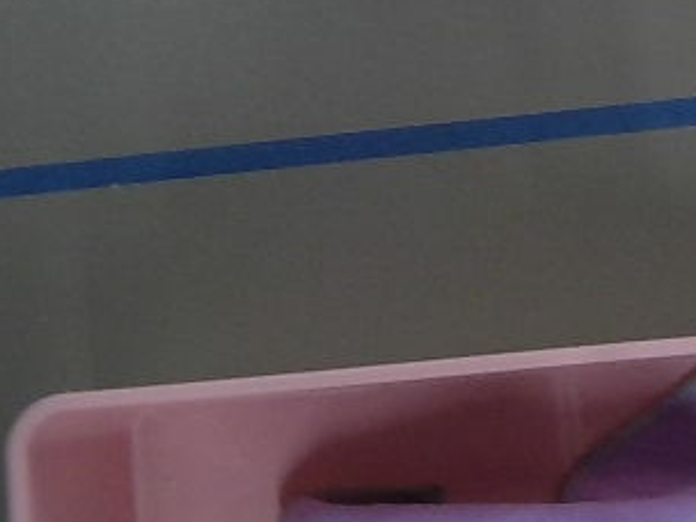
[request] What depth would a depth sensor at the camera report for the spot at 90,481, in cm? Digits only.
[reply] 31.7
[request] What depth would a depth sensor at the camera report for the spot at 326,99, in cm? Digits only.
[reply] 37.6
[request] What depth would a depth sensor at the camera report for the spot at 72,83, in cm? Digits only.
[reply] 37.6
[request] What depth would a depth sensor at the camera report for the spot at 667,420, in cm? Digits only.
[reply] 36.3
[request] What depth would a depth sensor at the camera report for the spot at 307,488, in cm? Digits only.
[reply] 36.6
[request] What depth would a depth sensor at the camera report for the spot at 685,214, in cm? Digits only.
[reply] 37.4
[request] Give me the depth of the spot at 644,101. In cm, please. Digits only.
[reply] 37.7
